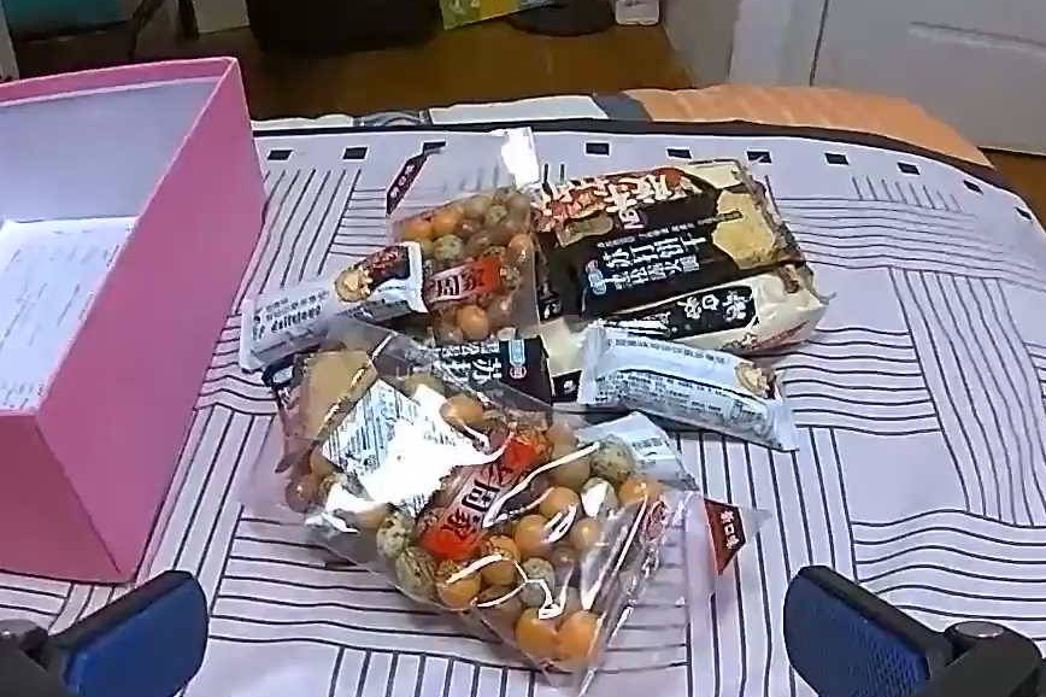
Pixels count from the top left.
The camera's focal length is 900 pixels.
> If the camera pans right, will the pink box at <3, 215> drift toward the middle of the frame?
No.
> Which would be harder to squeeze onto a nearly full shelf, the snack packet at <705, 390> or the pink box at <3, 215>?
The pink box.
